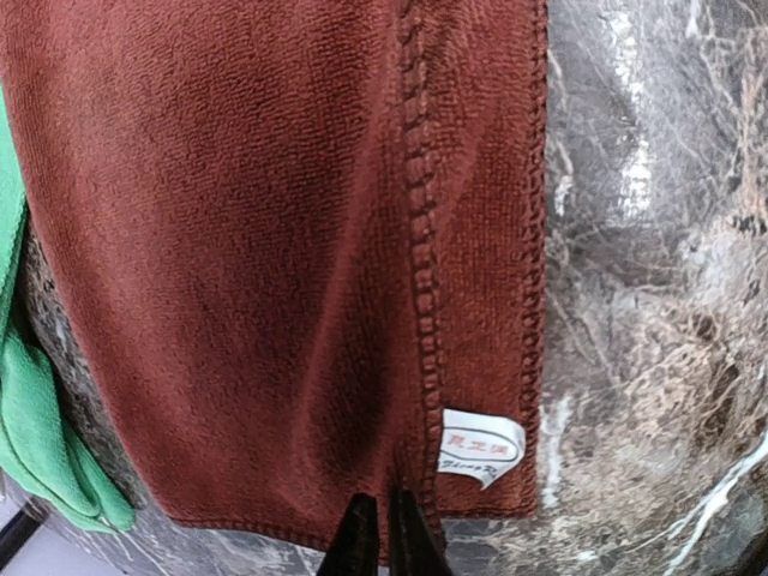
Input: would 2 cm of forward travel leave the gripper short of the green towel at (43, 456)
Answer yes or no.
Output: yes
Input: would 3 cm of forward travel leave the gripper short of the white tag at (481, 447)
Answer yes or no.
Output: no
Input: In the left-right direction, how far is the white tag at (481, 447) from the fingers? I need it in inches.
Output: 1.0 to the right
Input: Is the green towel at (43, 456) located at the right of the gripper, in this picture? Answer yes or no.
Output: no
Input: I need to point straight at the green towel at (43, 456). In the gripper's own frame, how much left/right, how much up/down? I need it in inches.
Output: 6.3 to the left, 1.7 down
